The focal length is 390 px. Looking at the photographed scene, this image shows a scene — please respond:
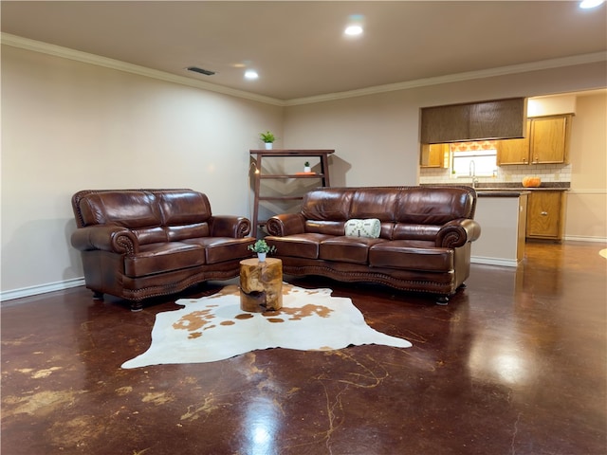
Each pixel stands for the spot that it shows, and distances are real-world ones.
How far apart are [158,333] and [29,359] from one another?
2.50 ft

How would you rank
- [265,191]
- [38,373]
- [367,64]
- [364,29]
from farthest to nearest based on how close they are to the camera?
[265,191]
[367,64]
[364,29]
[38,373]

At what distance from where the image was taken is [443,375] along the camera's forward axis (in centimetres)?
213

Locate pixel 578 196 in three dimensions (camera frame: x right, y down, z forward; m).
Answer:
(5.01, -0.56, 7.06)

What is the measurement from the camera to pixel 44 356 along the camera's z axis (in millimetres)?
2426

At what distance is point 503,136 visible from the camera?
516cm

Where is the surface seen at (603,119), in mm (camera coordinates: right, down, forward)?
(5299, -1900, 6836)

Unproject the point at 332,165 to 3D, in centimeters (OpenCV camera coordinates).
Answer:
(48, -103, 644)

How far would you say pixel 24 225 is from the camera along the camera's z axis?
12.5 ft

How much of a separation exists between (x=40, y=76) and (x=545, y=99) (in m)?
7.56

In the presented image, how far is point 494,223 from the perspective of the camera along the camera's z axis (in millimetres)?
5055

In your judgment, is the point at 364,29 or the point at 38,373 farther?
the point at 364,29

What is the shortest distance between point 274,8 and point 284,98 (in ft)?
11.2

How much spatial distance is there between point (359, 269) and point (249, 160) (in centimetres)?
314

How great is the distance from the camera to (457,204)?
13.3 feet

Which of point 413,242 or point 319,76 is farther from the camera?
point 319,76

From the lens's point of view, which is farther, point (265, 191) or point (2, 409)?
point (265, 191)

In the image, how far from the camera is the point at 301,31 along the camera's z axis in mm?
3637

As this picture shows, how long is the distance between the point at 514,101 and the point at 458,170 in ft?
9.10

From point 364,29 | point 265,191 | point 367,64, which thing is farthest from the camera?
point 265,191

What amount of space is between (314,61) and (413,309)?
3.03 m

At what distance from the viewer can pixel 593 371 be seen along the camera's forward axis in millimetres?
2164

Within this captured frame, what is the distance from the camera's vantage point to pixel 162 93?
497 cm
